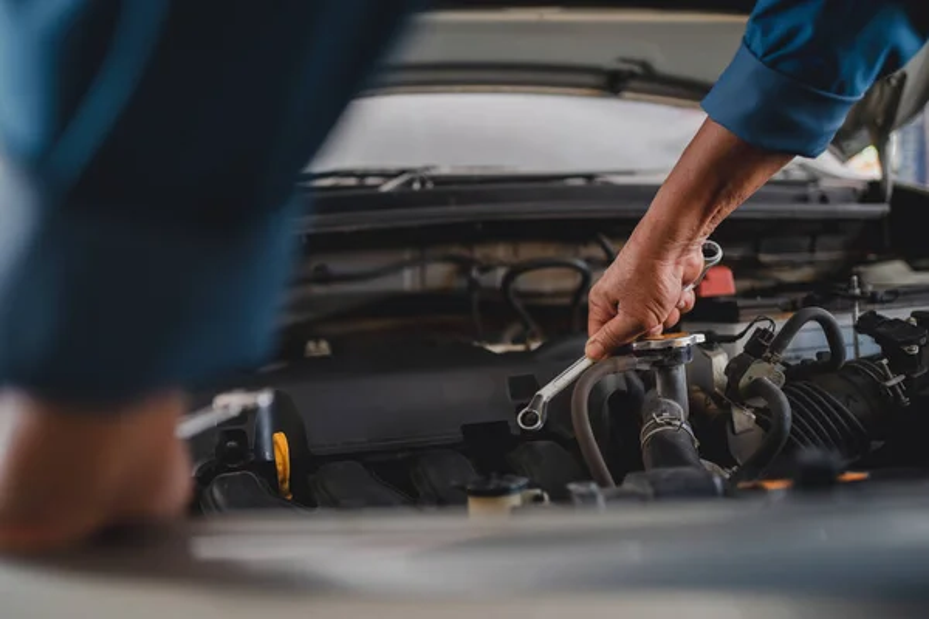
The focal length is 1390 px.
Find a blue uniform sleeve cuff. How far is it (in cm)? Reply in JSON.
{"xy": [774, 109], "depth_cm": 132.2}
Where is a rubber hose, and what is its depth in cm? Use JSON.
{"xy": [584, 415], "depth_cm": 132.1}
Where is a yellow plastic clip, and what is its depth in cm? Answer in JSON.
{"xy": [282, 463], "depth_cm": 138.4}
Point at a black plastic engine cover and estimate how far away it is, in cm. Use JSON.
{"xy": [409, 393], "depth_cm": 143.9}
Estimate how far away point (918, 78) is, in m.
1.827
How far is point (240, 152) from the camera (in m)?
0.783
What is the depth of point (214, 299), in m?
0.796
